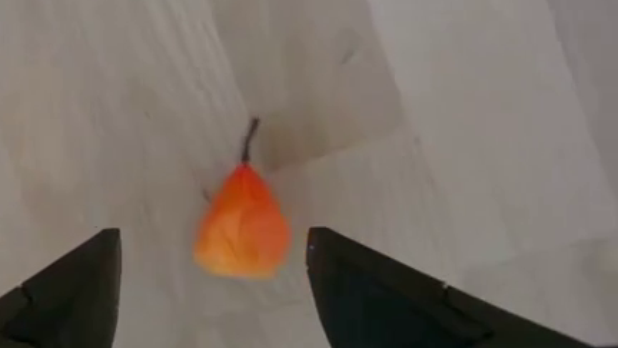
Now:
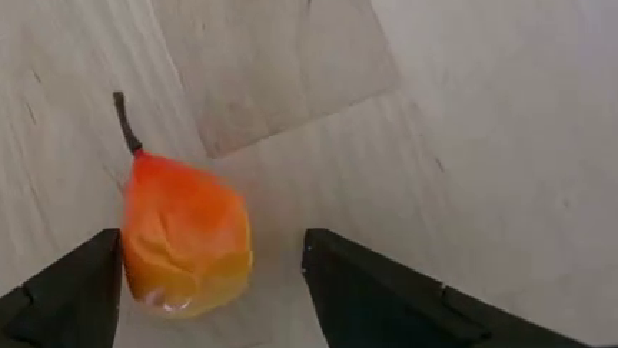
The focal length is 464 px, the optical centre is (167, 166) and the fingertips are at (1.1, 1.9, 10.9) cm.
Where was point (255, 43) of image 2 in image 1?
[303, 90]
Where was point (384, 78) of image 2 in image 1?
[397, 121]
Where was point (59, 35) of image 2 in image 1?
[161, 83]
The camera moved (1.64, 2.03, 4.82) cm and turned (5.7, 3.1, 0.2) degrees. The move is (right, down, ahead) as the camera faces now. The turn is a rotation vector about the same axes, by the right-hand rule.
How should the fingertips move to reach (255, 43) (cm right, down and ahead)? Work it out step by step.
Same point in image 1: (303, 90)
Lens distortion: small
With the camera's turn undone = (303, 90) rotated by (-5.7, -3.1, -0.2) degrees = (275, 137)
Shift in y = 137 - 43 = 94 px
Pixels from centre = 137 - 166 = -29 px
Depth = (focal length * move down - pixels from centre * move ahead) / shift = (464 * 2.03 - (-29) * 4.82) / 94 = (941.92 - (-139.78)) / 94 = 1081.7 / 94 = 11.5 cm
Right of the camera = (x - centre x) * depth / focal length = (255 - 167) * 11.5 / 464 = 2.2 cm
Down from the camera = (y - centre y) * depth / focal length = (43 - 166) * 11.5 / 464 = -3.0 cm
Offset = (right, down, depth) - fingertips = (2.2, -3.0, 11.5) - (1.1, 1.9, 10.9) = (1.1, -4.9, 0.6) cm
Between the fingers? no
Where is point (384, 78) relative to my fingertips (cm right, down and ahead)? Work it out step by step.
Same point in image 1: (397, 121)
Lens distortion: small
With the camera's turn undone = (397, 121) rotated by (-5.7, -3.1, -0.2) degrees = (365, 167)
Shift in y = 167 - 78 = 89 px
Pixels from centre = 167 - 166 = 1 px
Depth = (focal length * move down - pixels from centre * move ahead) / shift = (464 * 2.03 - 1 * 4.82) / 89 = (941.92 - 4.82) / 89 = 937.1 / 89 = 10.5 cm
Right of the camera = (x - centre x) * depth / focal length = (384 - 167) * 10.5 / 464 = 4.9 cm
Down from the camera = (y - centre y) * depth / focal length = (78 - 166) * 10.5 / 464 = -2.0 cm
Offset = (right, down, depth) - fingertips = (4.9, -2.0, 10.5) - (1.1, 1.9, 10.9) = (3.8, -3.9, -0.4) cm
Between the fingers? no
